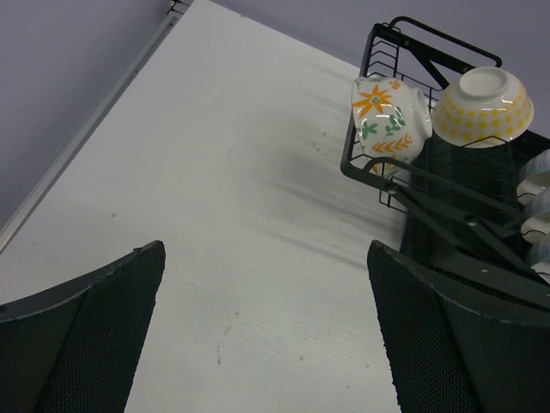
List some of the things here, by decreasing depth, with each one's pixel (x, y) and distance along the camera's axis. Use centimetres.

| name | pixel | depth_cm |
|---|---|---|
| yellow checkered bowl | [487, 107] | 39.8 |
| black metal dish rack | [465, 218] | 34.7 |
| white floral bowl | [392, 119] | 32.3 |

